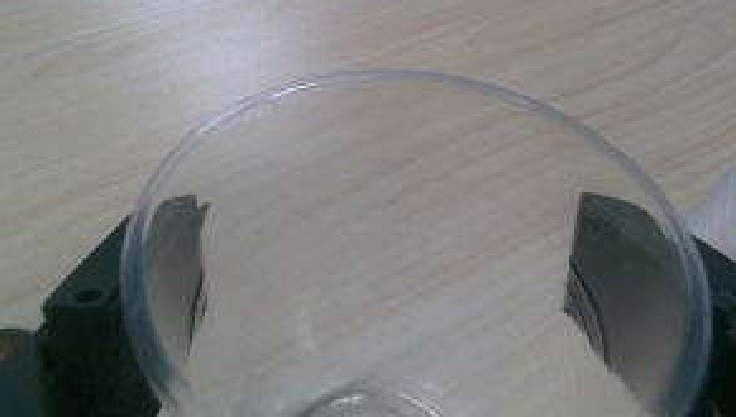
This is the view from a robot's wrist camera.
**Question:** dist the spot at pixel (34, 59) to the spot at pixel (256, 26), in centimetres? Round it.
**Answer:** Between the spot at pixel (34, 59) and the spot at pixel (256, 26), the distance is 10 cm.

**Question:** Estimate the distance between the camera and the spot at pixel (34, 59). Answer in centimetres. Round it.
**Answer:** The spot at pixel (34, 59) appears at a camera distance of 22 cm.

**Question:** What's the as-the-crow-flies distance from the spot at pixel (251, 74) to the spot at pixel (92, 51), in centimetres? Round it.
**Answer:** Measured in 3D, the distance from the spot at pixel (251, 74) to the spot at pixel (92, 51) is 7 cm.

